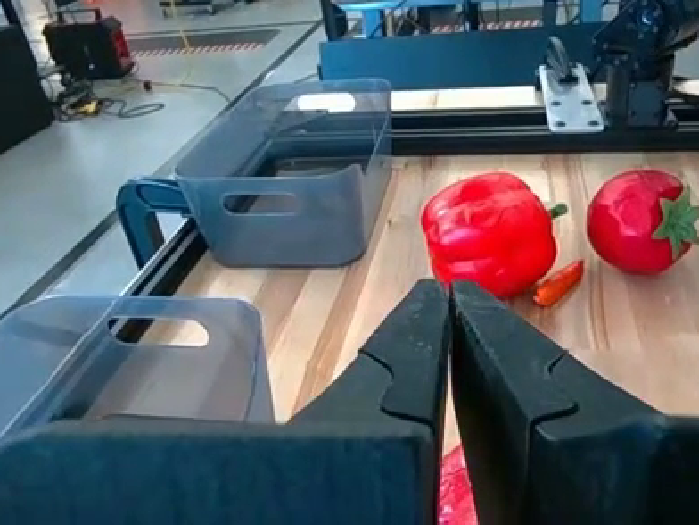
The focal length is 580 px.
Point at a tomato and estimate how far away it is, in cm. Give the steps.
Position in the image: (646, 215)
Opposite edges: (601, 258), (683, 184)
Size in the image = sqrt((683 - 601)**2 + (258 - 184)**2) = 110 px
Physical size ~ 6.9 cm
Depth = focal length * physical size / size in the image = 580 * 6.9 / 110 = 36.4 cm
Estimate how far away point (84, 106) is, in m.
3.459
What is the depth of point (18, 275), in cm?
204.4
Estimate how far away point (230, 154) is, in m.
0.511
